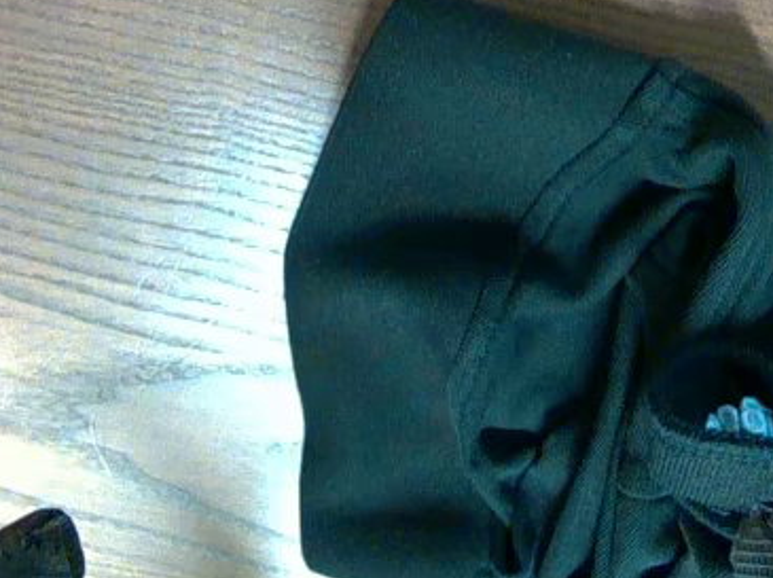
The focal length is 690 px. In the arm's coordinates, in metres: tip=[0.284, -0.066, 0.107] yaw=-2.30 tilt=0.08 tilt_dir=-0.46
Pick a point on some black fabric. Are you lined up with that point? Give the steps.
Black fabric: pixel (589, 265)
Spot straight below the gripper: (413, 276)
Gap right in the picture ≈ 0.049 m
Gap up in the picture ≈ 0.004 m
Picture right, in the arm's axes = (cos(yaw), sin(yaw)) = (cos(-2.30), sin(-2.30)) = (-0.666, -0.746)
Picture up, in the arm's axes = (-sin(yaw), cos(yaw)) = (0.746, -0.666)
Move = gap right · picture right + gap up · picture up = 0.049 · (-0.666, -0.746) + 0.004 · (0.746, -0.666) = (-0.030, -0.039) m
New position = tip + move = (0.284, -0.066) + (-0.030, -0.039) = (0.254, -0.105) m
Length of the move = √((-0.030)² + (-0.039)²) = 0.049 m
Lined up (within 0.02 m)? 0.049 ≥ 0.02, so no
